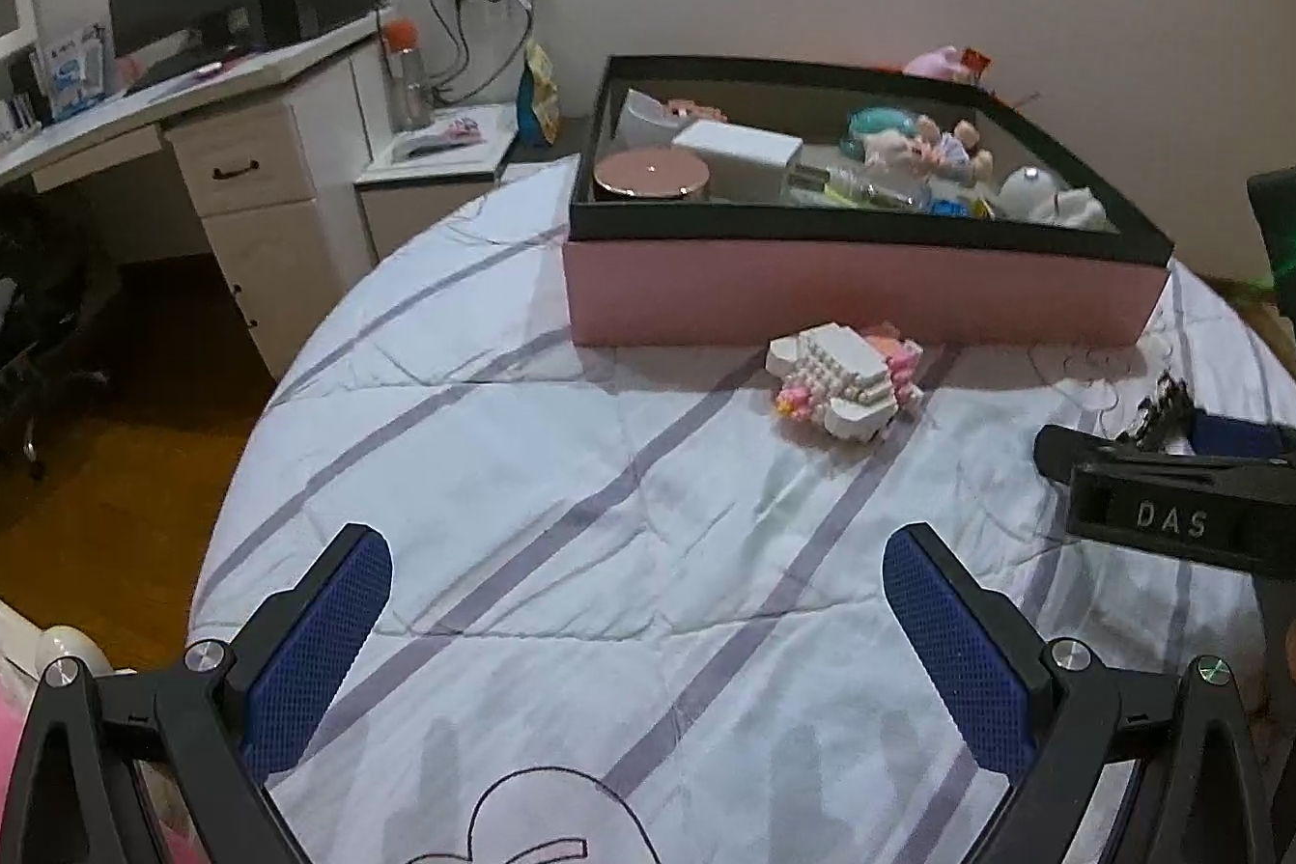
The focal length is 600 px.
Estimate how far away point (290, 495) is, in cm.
16.9
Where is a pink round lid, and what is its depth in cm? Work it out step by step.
Location: (643, 172)
Edges: (594, 173), (709, 173)
Apparent size = 709 − 594 = 115 px
Real size ≈ 4.4 cm
Depth = focal length × real size / apparent size = 600 × 4.4 / 115 = 23.0 cm
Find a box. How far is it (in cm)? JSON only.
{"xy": [670, 272], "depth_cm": 20.7}
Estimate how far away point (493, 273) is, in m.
0.264
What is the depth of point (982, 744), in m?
0.062
